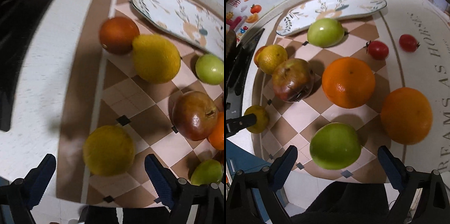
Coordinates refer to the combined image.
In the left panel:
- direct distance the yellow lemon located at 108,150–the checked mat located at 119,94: 0.07 m
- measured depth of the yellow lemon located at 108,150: 0.11 m
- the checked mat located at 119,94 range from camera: 0.15 m
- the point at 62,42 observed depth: 0.15 m
